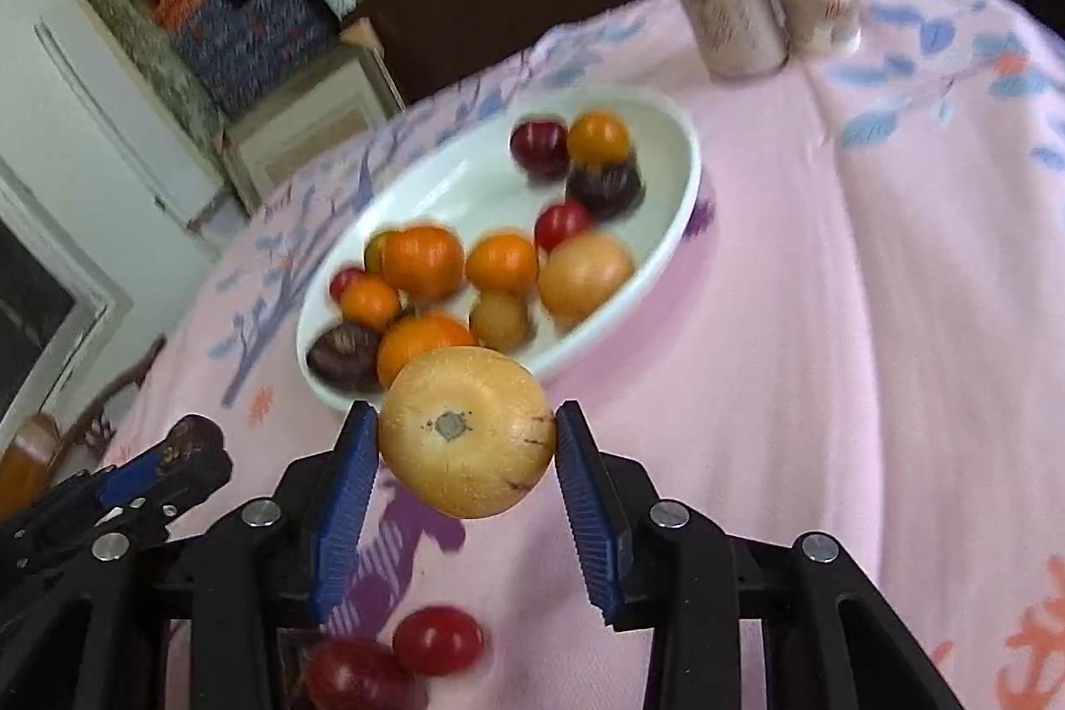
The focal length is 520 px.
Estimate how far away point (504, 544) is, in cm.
18.3
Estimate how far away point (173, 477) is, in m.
0.18
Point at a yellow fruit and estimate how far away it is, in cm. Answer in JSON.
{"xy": [467, 444], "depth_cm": 10.5}
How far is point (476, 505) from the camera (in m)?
0.11
